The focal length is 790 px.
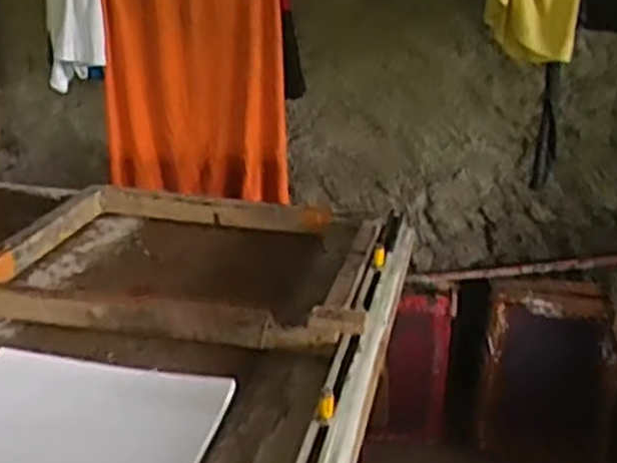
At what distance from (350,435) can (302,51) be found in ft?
4.83

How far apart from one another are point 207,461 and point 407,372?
142.8 cm

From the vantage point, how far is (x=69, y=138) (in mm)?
2265

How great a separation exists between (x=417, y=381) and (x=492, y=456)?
0.28 m

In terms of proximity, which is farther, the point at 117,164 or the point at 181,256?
the point at 117,164

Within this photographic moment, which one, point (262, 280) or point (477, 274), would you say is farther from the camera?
point (477, 274)

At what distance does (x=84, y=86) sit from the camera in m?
2.22

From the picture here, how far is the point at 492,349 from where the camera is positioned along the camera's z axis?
207.7cm

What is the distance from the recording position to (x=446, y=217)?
2175 millimetres

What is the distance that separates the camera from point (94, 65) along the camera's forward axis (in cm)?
205.0

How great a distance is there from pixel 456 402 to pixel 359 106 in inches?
33.06

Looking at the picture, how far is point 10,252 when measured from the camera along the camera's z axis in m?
1.13

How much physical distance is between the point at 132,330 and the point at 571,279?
1.49 meters

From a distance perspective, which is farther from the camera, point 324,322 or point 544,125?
point 544,125

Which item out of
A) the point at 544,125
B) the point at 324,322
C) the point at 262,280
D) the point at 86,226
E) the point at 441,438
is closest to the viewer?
the point at 324,322

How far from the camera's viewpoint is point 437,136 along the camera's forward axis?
211.0 centimetres

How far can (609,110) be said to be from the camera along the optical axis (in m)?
2.00

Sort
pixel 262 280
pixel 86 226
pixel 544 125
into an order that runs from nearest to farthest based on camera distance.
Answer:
pixel 262 280 < pixel 86 226 < pixel 544 125

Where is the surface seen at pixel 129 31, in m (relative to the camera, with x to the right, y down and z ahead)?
(-0.435, -0.489, 1.970)

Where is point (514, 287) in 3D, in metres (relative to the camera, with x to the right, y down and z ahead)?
(0.567, 0.154, 2.155)

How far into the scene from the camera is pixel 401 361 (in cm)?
216.0

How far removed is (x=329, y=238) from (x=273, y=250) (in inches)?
3.54

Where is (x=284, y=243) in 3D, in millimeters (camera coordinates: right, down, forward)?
(-36, 18, 1268)
